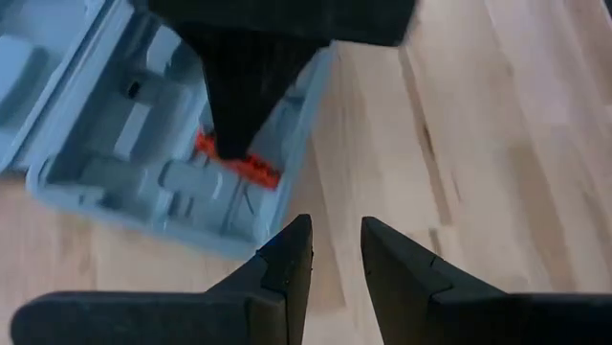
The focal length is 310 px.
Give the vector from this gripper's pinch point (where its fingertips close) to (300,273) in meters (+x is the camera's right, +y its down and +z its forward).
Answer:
(-0.012, 0.004, -0.037)

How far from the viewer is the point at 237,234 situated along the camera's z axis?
0.575 ft

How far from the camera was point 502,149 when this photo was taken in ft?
0.75

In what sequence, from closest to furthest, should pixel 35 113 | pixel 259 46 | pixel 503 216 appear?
pixel 259 46
pixel 35 113
pixel 503 216

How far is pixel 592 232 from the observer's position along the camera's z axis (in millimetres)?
225

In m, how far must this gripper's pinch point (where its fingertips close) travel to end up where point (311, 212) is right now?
0.08

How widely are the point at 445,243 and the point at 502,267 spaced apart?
4.3 cm

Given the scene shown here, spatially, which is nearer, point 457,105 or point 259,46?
point 259,46

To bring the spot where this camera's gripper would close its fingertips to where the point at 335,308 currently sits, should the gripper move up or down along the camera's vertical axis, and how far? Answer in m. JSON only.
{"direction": "down", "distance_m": 0.055}

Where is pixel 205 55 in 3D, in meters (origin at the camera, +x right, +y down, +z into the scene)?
(-0.042, -0.049, 0.125)

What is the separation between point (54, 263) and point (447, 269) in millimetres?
181

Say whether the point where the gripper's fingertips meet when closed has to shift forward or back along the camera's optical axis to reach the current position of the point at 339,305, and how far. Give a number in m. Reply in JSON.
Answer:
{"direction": "forward", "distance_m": 0.065}

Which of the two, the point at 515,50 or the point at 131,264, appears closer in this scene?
the point at 131,264

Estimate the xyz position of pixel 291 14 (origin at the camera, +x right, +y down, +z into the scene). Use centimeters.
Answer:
(-0.4, -3.3, 6.4)

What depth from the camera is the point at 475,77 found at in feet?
0.79

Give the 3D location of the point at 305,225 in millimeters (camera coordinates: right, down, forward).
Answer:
(-1, 15, 96)

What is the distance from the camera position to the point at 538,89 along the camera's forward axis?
252 mm

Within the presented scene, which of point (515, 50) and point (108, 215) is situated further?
point (515, 50)

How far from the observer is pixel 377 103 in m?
0.22

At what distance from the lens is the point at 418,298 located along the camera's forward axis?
6.3 centimetres

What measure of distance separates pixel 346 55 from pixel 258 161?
0.10 m

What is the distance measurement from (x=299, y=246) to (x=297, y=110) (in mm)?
132

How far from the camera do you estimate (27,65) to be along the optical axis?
16.8cm

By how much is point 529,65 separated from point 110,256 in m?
0.33

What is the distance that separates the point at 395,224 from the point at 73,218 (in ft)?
0.59

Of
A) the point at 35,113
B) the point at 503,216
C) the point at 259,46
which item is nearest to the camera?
the point at 259,46

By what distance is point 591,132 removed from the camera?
0.25 m
